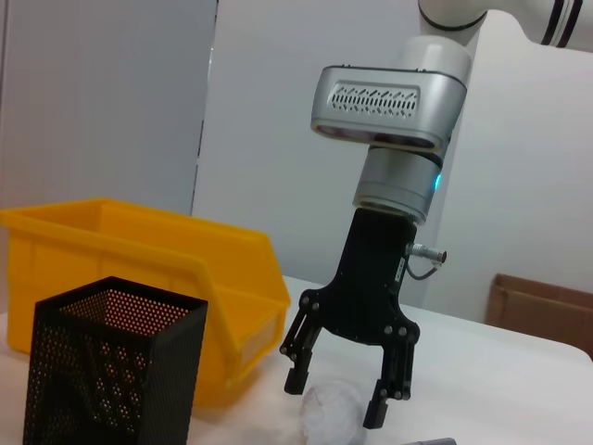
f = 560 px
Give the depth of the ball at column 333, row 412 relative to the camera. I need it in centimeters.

Approximately 39.1 cm.

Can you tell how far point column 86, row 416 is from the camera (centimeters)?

Close to 30.4 cm.

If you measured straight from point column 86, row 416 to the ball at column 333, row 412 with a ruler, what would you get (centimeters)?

Estimated: 16.6 cm.

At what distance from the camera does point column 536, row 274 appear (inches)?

I'd say 103.3 in.

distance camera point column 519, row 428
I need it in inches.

The camera is 19.4 in from point column 519, row 428.

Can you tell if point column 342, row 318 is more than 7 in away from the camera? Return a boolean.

true

